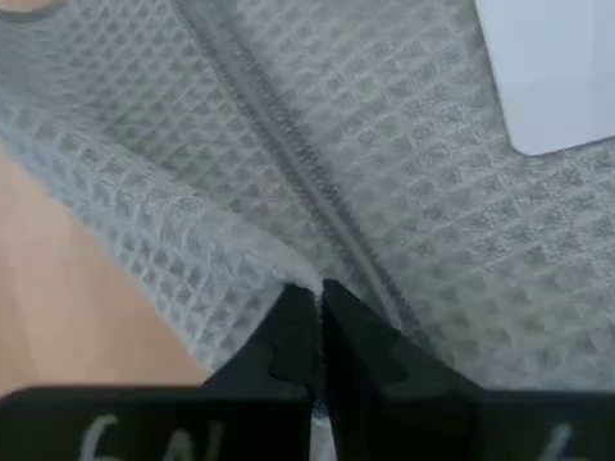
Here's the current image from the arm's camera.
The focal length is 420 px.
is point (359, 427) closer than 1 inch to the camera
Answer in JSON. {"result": false}
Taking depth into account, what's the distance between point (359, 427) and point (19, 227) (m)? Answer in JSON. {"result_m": 0.179}
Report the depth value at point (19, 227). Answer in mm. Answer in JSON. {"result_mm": 175}
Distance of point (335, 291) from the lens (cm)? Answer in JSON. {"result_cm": 9.3}
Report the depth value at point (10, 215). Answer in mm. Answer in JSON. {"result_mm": 178}
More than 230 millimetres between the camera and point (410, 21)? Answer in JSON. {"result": false}
